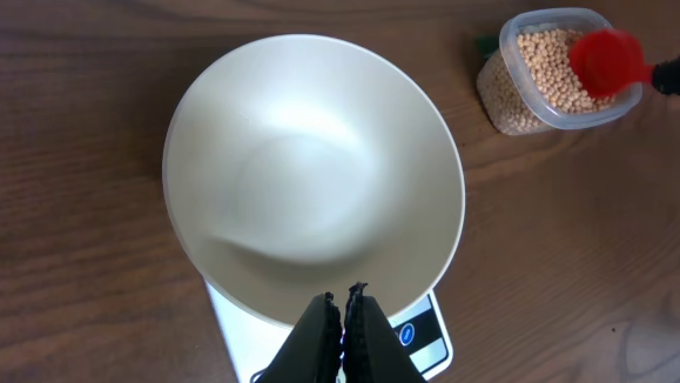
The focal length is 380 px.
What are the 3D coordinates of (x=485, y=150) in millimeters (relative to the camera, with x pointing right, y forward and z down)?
(147, 381, -41)

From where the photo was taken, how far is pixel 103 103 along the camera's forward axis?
0.27 m

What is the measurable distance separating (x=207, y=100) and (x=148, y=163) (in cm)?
9.8

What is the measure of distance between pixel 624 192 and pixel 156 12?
1.692 feet

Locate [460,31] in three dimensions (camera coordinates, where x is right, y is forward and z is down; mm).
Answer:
(135, 418, -179)

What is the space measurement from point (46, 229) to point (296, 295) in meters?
0.16

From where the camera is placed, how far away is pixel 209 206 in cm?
22.7

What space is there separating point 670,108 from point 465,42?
0.34 meters

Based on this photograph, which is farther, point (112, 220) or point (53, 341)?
point (112, 220)

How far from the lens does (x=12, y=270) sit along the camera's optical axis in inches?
9.06

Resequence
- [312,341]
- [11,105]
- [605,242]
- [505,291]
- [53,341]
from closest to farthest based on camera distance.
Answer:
[312,341]
[53,341]
[11,105]
[505,291]
[605,242]

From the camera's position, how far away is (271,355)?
0.805ft

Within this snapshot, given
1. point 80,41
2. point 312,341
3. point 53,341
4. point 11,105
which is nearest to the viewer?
point 312,341

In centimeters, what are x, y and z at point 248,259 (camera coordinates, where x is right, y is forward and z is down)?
(-5.6, 23.4, 4.1)

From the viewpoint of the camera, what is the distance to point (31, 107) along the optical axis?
0.26 m

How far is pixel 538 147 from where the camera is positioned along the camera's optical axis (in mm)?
407

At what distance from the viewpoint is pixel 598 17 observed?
38.4cm

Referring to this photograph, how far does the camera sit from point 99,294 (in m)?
0.24

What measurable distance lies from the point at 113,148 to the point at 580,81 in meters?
0.41

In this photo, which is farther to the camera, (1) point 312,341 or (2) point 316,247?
(2) point 316,247

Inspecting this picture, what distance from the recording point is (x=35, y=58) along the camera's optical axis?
26.7cm

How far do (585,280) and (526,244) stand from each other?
0.08 metres

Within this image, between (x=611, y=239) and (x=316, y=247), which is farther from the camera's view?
(x=611, y=239)
